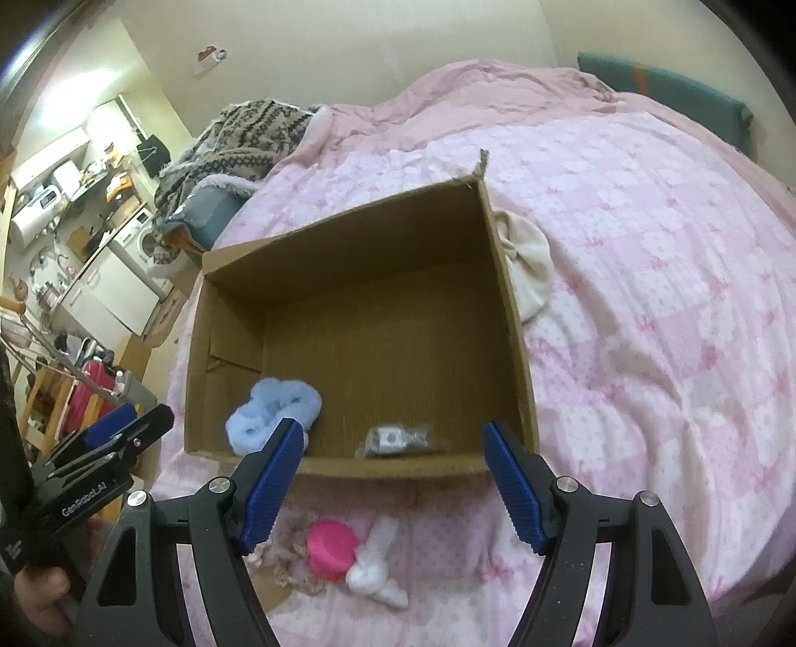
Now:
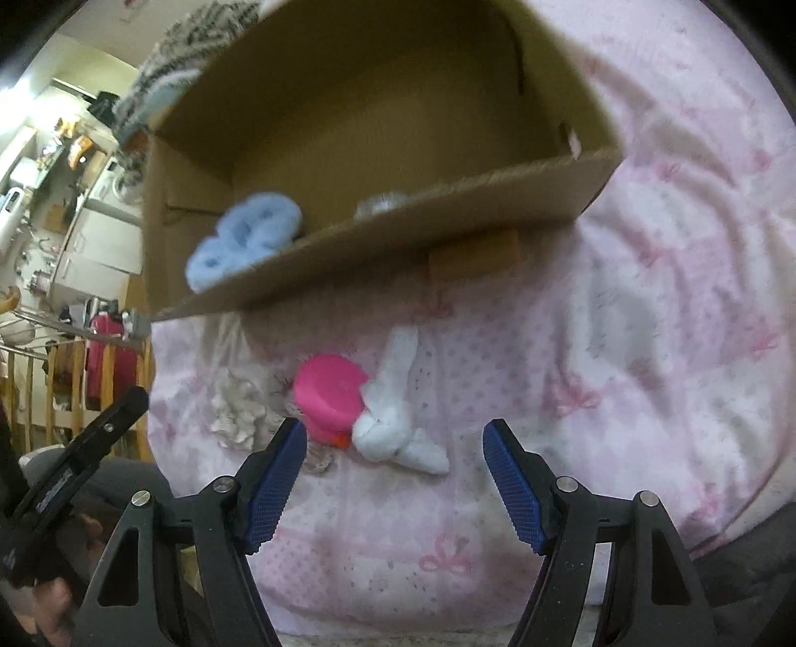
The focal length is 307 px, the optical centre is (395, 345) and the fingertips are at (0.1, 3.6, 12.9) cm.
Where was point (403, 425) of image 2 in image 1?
[382, 577]
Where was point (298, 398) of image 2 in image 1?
[307, 546]
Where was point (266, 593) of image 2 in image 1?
out of view
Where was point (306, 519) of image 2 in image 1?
[297, 622]
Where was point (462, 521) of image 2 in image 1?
[413, 636]
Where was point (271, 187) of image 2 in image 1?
[298, 364]
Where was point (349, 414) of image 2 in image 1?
[344, 563]
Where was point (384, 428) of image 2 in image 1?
[369, 579]
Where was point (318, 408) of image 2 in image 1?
[323, 556]
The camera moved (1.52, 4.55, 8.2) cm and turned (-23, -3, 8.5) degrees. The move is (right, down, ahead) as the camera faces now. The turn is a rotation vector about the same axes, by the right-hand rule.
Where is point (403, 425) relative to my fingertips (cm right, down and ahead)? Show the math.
Match in image 1: (382, 577)
Lens distortion: too large to triangulate
Depth: about 12.9 cm
Right of the camera = (x - centre x) * depth / focal length = (403 - 395) * 12.9 / 307 = 0.3 cm
Down from the camera = (y - centre y) * depth / focal length = (425 - 345) * 12.9 / 307 = 3.4 cm
From the fingertips = (right, down, depth) - fingertips = (0.3, 3.4, 12.9) - (0.1, 3.6, 12.9) = (0.2, -0.2, 0.0) cm
Would closing now pinch that exact spot? yes
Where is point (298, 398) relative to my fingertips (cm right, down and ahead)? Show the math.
Match in image 1: (307, 546)
Lens distortion: too large to triangulate
Depth: about 15.2 cm
Right of the camera: about -5.0 cm
Down from the camera: about 2.8 cm
From the fingertips = (right, down, depth) - fingertips = (-5.0, 2.8, 15.2) - (0.1, 3.6, 12.9) = (-5.1, -0.8, 2.3) cm
Would closing now pinch that exact spot? no
